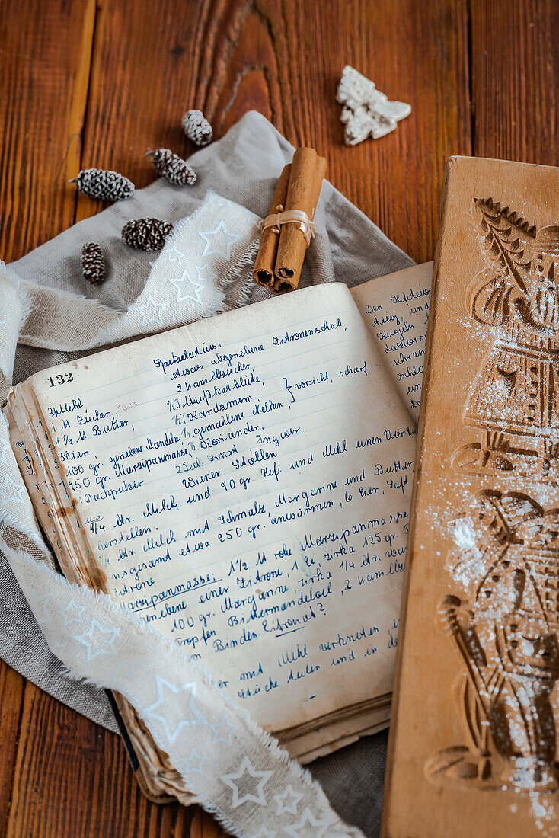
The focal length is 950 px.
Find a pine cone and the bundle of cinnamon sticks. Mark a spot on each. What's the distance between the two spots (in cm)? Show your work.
Pine cone: at (103, 184), depth ≈ 47.4 cm
Bundle of cinnamon sticks: at (289, 222), depth ≈ 45.1 cm
Difference across the image ≈ 9.6 cm
Depth difference = 47.4 - 45.1 = 2.3 cm
Total distance = √(difference across the image² + depth difference²) = √(9.6² + 2.3²) = 9.9 cm
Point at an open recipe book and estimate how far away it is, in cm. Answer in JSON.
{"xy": [244, 495], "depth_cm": 41.6}
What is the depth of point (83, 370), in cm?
42.3
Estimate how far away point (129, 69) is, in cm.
50.8
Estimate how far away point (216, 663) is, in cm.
39.9
